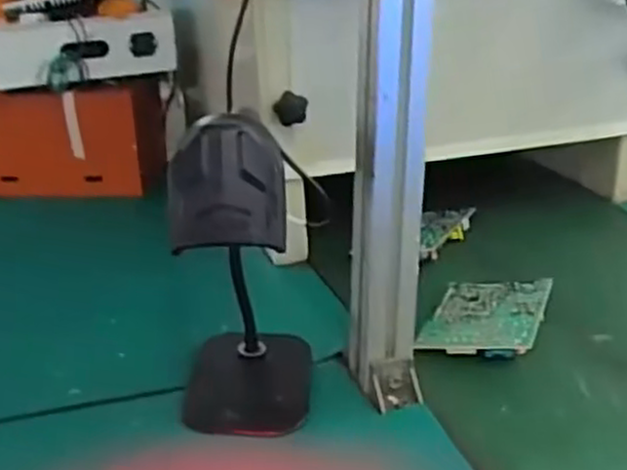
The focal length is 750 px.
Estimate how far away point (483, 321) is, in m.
0.688
